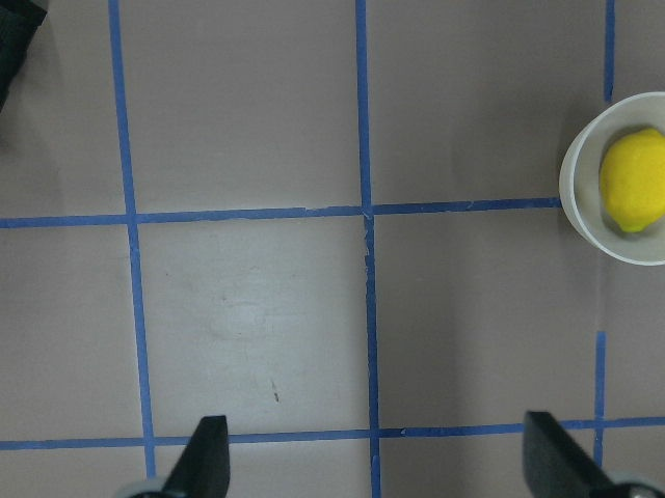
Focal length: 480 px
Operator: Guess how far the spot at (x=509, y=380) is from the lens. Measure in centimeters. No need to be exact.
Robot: 51 cm
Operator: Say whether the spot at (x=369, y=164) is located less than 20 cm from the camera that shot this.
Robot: nope
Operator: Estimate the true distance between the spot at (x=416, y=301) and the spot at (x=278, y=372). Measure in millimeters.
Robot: 161 mm
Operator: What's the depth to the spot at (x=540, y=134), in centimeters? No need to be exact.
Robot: 48 cm
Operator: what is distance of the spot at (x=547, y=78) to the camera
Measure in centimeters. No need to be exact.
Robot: 47 cm
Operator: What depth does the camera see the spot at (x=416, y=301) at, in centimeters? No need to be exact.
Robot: 50 cm
